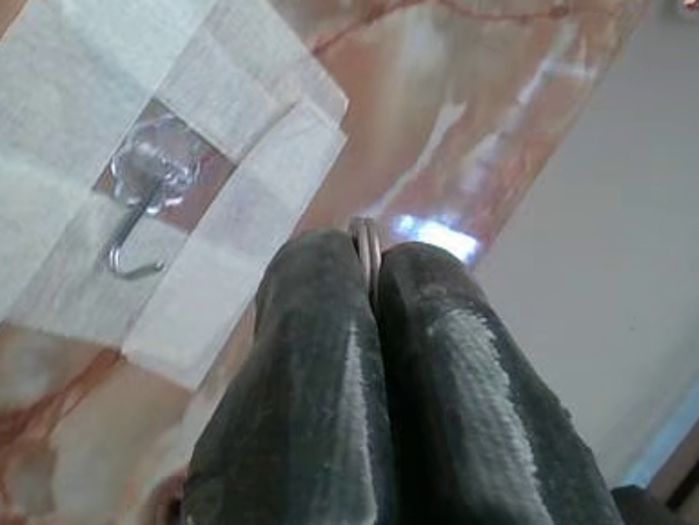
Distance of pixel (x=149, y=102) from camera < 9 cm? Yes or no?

no

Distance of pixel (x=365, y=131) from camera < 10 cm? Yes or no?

no

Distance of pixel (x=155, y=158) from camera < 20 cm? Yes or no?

yes

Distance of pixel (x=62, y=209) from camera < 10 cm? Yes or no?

no

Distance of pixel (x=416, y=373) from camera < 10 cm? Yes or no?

yes

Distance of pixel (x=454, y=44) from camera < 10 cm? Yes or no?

no

